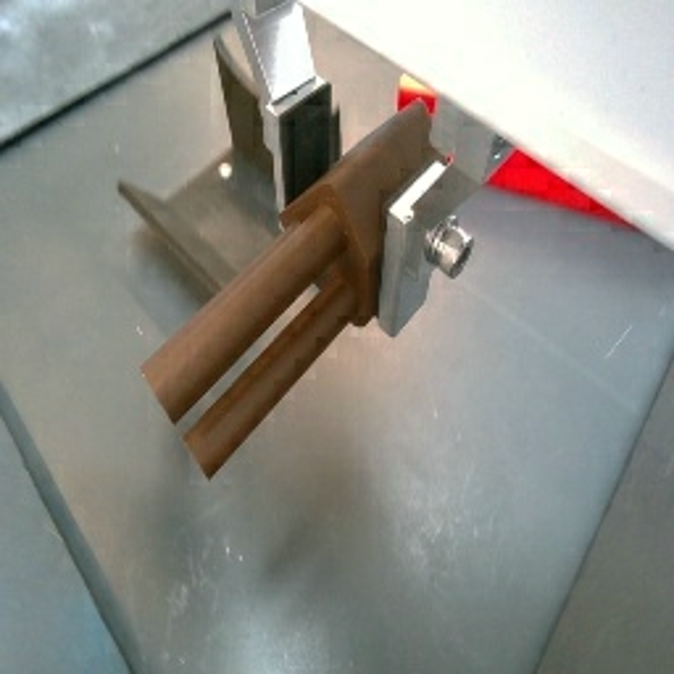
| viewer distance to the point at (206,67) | 42.8 centimeters |
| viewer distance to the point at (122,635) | 19.1 centimeters |
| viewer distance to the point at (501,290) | 27.6 centimeters |
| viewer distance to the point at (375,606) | 19.3 centimeters |
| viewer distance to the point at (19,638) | 16.6 centimeters |
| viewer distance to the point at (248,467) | 22.7 centimeters |
